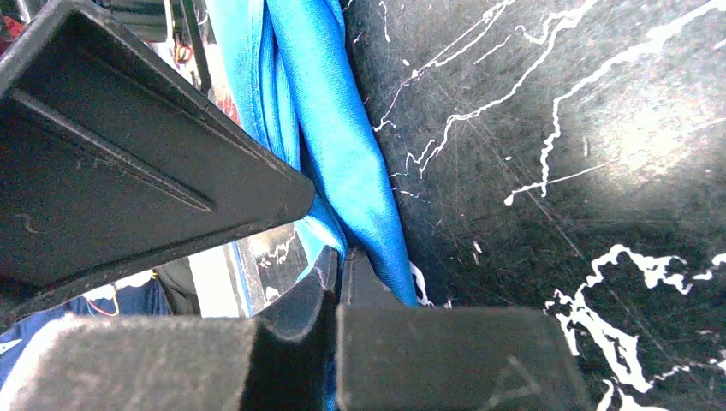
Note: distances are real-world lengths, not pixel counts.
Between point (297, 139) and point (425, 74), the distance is 5 centimeters.
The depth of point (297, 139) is 14 centimeters.
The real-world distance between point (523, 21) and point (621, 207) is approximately 4 centimeters.
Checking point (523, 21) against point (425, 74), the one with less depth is point (523, 21).
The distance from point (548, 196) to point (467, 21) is 5 centimeters.
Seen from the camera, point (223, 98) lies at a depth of 30 centimeters.
